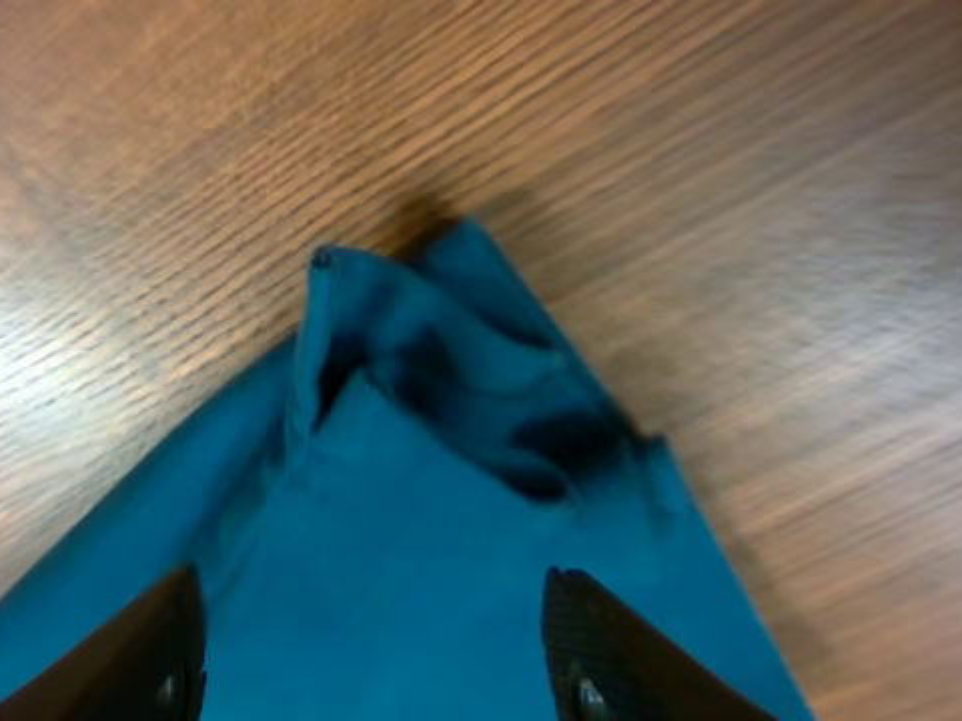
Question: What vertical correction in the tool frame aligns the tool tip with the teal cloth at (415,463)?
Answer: 2.8cm down

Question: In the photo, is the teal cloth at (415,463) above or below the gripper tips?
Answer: above

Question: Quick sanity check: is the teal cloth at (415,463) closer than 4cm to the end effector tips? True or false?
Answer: false

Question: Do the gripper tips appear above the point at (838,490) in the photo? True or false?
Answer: false

